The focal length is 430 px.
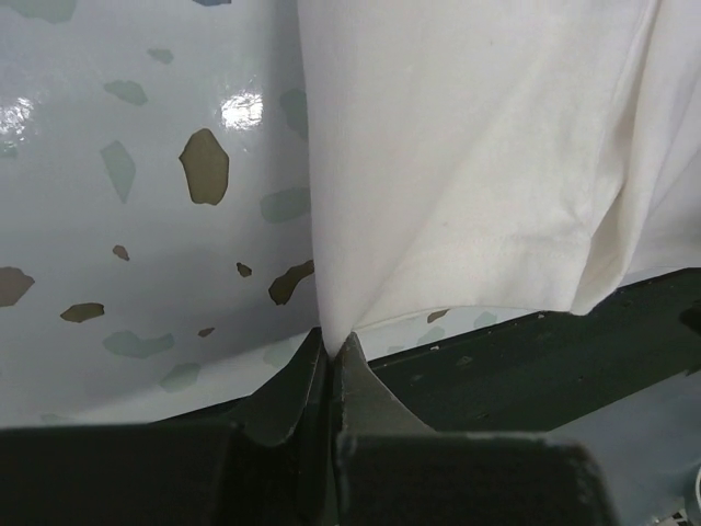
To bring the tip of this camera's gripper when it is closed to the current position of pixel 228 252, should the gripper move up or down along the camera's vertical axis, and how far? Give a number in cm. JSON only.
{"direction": "up", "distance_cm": 2.9}

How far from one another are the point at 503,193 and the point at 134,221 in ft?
0.410

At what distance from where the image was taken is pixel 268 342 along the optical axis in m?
0.153

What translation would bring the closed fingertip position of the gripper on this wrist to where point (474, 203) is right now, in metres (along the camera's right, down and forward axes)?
(0.052, -0.048, 0.010)

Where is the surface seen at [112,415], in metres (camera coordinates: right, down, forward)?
(-0.081, 0.049, 0.140)

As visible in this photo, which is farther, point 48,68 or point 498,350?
point 498,350

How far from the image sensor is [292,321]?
6.04 inches

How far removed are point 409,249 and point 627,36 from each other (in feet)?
0.347

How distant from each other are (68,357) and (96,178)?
5.6cm

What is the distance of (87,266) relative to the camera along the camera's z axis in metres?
0.112

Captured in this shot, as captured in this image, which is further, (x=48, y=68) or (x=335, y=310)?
(x=335, y=310)

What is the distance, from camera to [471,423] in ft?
0.785

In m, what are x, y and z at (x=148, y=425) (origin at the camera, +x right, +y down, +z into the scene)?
(-0.017, 0.013, 0.034)

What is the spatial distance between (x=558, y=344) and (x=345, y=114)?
191 mm

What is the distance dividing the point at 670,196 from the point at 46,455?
25.0 cm

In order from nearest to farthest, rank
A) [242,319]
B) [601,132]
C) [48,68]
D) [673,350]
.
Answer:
[48,68] → [242,319] → [601,132] → [673,350]

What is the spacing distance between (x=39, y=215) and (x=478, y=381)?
19.9 centimetres

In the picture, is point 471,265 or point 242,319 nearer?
point 242,319

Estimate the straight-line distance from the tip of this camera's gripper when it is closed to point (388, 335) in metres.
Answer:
0.038

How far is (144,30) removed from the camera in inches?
3.62

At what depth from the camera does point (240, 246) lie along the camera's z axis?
0.423 feet

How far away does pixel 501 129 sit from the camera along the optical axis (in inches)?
5.76

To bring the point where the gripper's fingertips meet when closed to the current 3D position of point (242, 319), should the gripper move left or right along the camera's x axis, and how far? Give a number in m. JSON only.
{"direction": "left", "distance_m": 0.030}

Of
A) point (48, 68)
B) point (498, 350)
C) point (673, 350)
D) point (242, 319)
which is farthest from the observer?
point (673, 350)

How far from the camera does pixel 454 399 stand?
0.724ft

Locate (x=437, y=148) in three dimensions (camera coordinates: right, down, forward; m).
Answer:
(0.026, -0.038, 0.139)

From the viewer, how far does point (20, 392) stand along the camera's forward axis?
0.122 meters
